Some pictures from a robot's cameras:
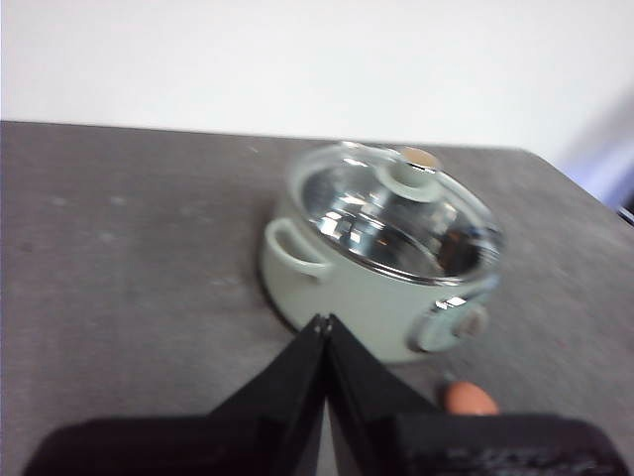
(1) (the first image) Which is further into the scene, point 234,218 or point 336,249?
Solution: point 234,218
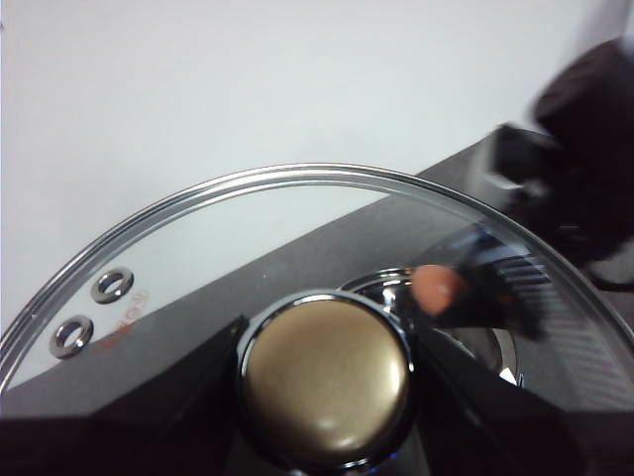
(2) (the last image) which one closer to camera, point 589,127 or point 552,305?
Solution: point 552,305
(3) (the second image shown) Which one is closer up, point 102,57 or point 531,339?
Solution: point 531,339
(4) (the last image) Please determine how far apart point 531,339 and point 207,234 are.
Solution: ~53.7cm
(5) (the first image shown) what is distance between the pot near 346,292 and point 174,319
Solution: ~17.8cm
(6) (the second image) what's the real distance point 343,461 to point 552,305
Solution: ~12.8cm
